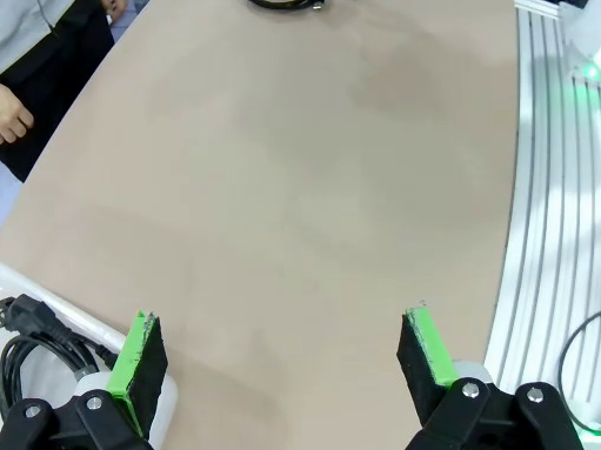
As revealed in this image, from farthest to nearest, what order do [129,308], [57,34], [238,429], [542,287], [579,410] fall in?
1. [57,34]
2. [542,287]
3. [579,410]
4. [129,308]
5. [238,429]

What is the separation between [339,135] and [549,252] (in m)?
0.357

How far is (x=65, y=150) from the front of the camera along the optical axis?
0.516 m

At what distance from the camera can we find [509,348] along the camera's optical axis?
50.4cm

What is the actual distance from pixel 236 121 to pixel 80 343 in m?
0.310

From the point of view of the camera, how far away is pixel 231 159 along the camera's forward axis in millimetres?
481

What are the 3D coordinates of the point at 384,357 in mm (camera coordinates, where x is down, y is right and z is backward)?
(124, 78, -379)

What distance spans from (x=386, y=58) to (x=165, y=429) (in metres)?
0.508

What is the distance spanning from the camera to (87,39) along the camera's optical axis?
717mm

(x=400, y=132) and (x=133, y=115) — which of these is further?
(x=133, y=115)

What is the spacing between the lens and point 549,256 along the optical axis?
547 mm

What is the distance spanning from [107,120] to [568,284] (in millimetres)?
690

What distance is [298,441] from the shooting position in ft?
1.162

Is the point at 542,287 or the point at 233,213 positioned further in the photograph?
the point at 542,287

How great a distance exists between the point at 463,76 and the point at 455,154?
125 mm

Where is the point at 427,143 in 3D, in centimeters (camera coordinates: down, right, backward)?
(-9.2, 14.6, -46.7)

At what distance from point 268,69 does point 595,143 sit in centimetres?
57.1

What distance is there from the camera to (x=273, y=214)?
0.448 m

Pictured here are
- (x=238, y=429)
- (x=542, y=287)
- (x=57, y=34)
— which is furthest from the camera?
(x=57, y=34)

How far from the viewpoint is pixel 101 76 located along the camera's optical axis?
1.857ft

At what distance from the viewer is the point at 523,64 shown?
0.690 metres

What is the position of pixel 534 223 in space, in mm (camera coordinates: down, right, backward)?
(1, 348, -569)

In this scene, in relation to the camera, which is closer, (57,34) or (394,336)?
(394,336)
